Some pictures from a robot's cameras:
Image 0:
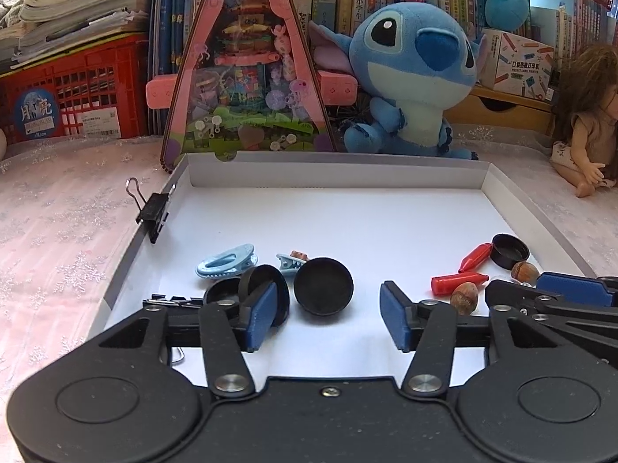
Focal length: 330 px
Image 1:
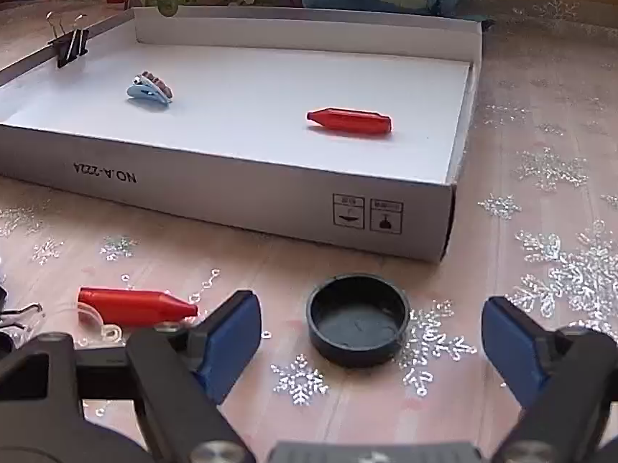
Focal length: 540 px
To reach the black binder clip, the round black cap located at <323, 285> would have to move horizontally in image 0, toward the left.
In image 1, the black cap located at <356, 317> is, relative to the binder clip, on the right.
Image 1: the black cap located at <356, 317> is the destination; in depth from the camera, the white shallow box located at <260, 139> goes closer
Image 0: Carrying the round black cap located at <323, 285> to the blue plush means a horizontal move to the right in the frame.
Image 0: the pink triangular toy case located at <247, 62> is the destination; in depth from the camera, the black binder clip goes farther
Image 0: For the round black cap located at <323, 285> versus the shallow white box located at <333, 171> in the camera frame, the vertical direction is down.
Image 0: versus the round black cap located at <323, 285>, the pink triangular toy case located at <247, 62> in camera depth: farther
